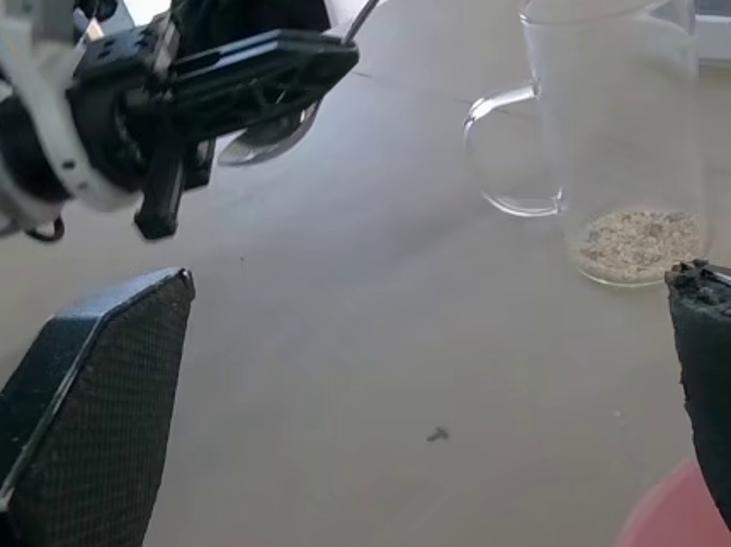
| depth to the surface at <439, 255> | 0.366 m. |
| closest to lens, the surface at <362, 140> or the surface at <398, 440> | The surface at <398, 440>. |
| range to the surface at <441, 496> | 0.251 m. |
